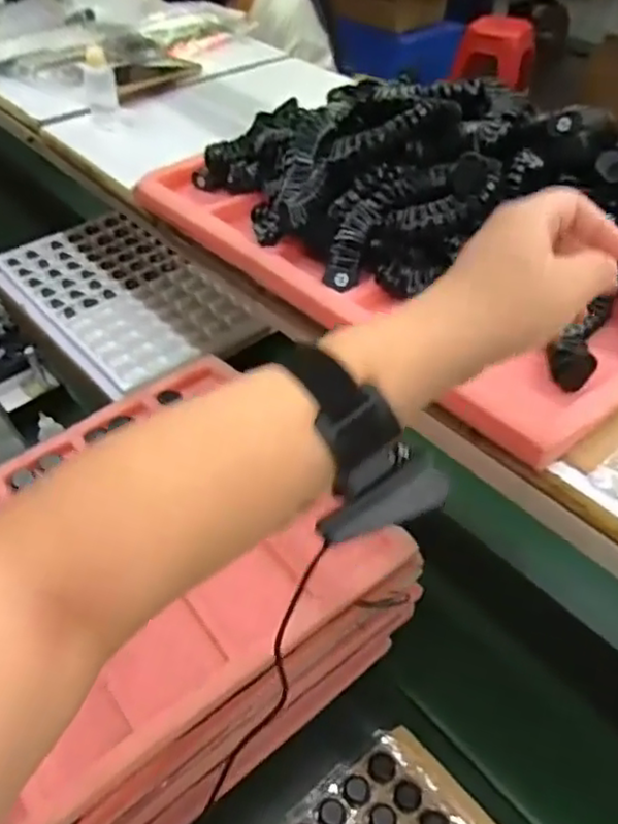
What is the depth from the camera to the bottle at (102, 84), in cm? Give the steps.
Edges: (92, 45), (107, 124)
Physical size parallel to the image plane ≈ 9.5 cm
Apparent size = √((107 − 92)² + (124 − 45)²) = 80 px
Focal length ≈ 680 px
Distance from the camera = focal length × physical size ÷ apparent size = 680 × 9.5 ÷ 80 = 80.8 cm
